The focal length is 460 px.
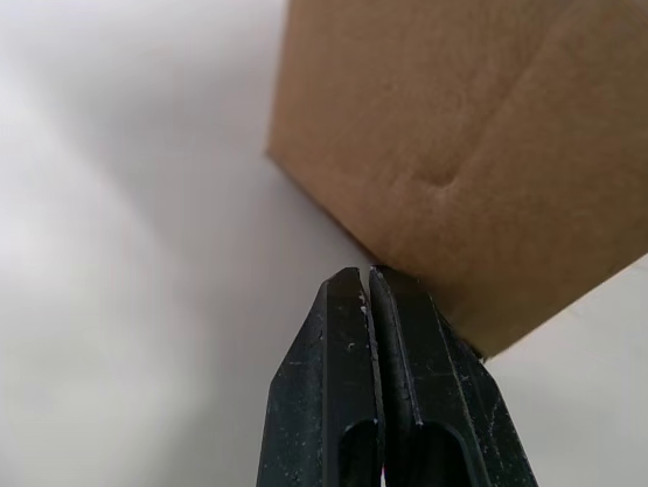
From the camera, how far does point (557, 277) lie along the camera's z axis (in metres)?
0.07

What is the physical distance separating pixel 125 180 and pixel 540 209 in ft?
0.28

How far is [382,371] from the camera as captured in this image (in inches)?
2.67

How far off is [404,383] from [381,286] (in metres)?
0.02

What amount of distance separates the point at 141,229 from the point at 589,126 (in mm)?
84

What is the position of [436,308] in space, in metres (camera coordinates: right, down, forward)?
(0.017, 0.010, 0.069)

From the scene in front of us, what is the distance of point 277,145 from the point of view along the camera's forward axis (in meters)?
0.10

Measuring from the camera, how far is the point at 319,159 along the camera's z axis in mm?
91

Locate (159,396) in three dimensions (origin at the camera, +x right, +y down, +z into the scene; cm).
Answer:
(-3.0, 2.8, 8.4)

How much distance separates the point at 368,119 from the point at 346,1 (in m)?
0.02

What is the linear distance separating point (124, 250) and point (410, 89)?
66 mm

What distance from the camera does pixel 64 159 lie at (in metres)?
0.10

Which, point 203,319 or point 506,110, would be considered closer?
point 506,110

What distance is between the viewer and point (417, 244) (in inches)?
3.25

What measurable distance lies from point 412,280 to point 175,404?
4.9 centimetres

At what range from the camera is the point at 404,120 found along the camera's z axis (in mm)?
71

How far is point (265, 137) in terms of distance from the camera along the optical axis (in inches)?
4.43

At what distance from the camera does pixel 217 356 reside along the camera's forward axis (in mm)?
90

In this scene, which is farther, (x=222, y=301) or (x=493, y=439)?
(x=222, y=301)

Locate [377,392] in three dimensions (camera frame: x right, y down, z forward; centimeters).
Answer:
(0.7, 2.0, 6.1)

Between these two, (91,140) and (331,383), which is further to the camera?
(91,140)
